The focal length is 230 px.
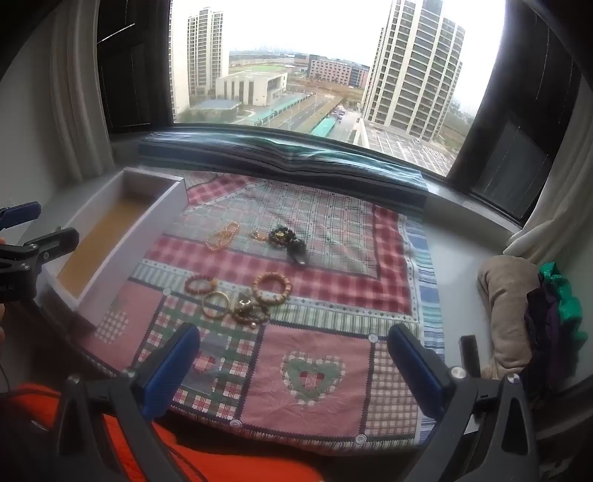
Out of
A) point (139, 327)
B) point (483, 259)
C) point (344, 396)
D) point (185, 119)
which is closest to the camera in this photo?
point (344, 396)

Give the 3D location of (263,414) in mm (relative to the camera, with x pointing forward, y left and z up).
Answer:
(346, 54, -293)

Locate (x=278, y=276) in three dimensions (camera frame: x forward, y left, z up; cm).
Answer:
(53.7, 3.3, -4.7)

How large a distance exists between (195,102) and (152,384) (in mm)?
1045

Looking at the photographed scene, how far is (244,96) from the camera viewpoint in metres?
0.72

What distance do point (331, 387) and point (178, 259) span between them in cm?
47.1

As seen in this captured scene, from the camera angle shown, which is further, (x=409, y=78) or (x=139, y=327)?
(x=409, y=78)

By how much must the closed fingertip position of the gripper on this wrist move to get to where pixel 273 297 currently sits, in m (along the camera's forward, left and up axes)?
(0.378, 0.044, -0.056)

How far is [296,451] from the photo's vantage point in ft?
1.04

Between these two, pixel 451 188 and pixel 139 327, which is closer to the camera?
pixel 139 327

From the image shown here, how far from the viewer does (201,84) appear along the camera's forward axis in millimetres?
685

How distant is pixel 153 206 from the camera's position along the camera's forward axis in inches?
20.23

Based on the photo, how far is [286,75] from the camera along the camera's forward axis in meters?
0.64

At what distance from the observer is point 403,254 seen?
2.055 ft

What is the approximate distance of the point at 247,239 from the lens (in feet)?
1.98

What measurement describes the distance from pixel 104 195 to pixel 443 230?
124.7 cm

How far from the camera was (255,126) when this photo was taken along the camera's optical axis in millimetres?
796

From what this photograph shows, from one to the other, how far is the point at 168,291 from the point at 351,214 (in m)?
0.58

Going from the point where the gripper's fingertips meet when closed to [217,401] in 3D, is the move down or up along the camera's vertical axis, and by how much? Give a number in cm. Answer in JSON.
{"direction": "down", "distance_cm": 23.8}

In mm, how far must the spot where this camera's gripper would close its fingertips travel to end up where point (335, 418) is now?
363

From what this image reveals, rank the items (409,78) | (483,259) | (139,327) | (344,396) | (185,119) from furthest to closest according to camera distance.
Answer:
1. (185,119)
2. (483,259)
3. (409,78)
4. (139,327)
5. (344,396)

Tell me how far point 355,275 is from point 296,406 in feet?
1.14

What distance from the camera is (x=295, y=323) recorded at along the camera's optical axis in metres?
0.47

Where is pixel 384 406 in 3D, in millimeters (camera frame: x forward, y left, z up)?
(370, -192, -311)

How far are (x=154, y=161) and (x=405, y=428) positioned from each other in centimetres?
121.7

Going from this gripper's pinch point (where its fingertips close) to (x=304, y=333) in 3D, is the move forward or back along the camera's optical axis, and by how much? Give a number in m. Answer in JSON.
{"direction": "forward", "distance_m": 0.331}
